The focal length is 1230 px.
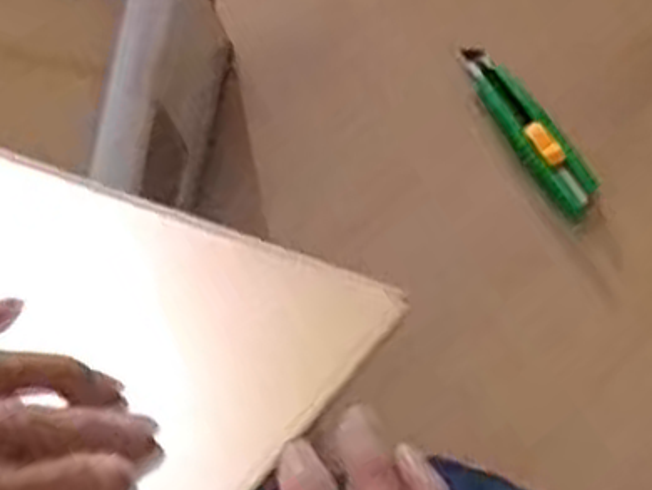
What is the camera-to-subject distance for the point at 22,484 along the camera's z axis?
0.444 metres

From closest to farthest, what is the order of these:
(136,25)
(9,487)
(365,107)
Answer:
(9,487)
(136,25)
(365,107)

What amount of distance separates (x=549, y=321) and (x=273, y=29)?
1.094 feet

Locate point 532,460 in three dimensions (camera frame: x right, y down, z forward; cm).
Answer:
(14.3, 14.9, 85.4)

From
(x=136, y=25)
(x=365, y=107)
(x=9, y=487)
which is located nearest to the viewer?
(x=9, y=487)

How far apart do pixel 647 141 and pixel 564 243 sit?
114 millimetres

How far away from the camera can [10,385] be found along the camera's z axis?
473mm

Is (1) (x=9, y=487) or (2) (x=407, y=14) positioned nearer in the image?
(1) (x=9, y=487)

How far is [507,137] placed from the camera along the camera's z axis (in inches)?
36.82

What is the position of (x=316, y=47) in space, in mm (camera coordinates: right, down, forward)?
(-8, -161, 1000)

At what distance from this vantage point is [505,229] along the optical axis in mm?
909

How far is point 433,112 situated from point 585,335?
0.208 m

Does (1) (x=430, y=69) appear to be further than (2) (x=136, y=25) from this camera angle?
Yes

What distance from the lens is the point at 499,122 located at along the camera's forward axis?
3.073 ft

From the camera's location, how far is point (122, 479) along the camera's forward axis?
455 mm

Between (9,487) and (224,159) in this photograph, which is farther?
(224,159)

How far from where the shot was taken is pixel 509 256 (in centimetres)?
90.0

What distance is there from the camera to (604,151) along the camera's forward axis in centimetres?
94.6

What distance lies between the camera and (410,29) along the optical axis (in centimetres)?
98.8

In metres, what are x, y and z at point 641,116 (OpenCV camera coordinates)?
(0.247, -0.101, 0.950)

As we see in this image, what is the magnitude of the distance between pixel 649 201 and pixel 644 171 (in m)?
0.025

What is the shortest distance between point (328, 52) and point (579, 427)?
35.9 centimetres

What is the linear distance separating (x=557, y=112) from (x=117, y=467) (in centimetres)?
59.2
